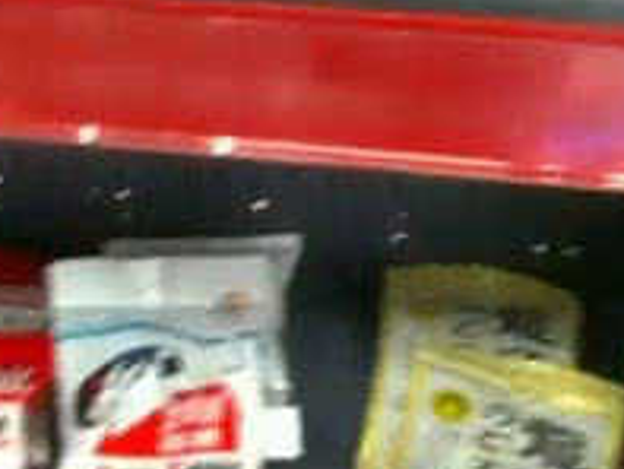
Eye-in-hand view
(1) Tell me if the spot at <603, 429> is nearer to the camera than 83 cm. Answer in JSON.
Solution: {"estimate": true}
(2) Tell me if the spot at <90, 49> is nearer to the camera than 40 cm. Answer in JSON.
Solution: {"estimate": true}
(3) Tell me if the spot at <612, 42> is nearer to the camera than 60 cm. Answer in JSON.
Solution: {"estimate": true}
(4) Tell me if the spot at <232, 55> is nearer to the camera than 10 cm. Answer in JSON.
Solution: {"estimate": false}
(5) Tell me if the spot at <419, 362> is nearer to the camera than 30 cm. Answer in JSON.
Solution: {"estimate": false}
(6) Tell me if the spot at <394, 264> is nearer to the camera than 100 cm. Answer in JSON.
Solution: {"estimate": true}
